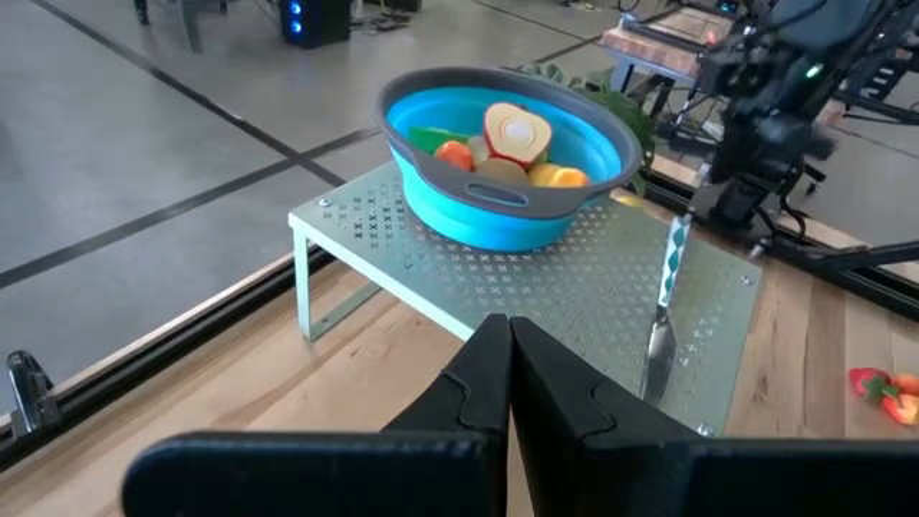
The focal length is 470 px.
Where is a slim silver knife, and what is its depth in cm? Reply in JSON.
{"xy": [662, 342], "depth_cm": 30.5}
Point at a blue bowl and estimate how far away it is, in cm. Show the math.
Pixel: (490, 229)
Opposite edges: (384, 131), (612, 189)
Apparent size = sqrt((612 - 384)**2 + (189 - 131)**2) = 235 px
Actual size ~ 14.8 cm
Distance = focal length * actual size / apparent size = 470 * 14.8 / 235 = 29.6 cm
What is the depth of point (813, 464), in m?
0.035
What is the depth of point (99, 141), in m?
2.090
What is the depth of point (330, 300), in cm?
48.8
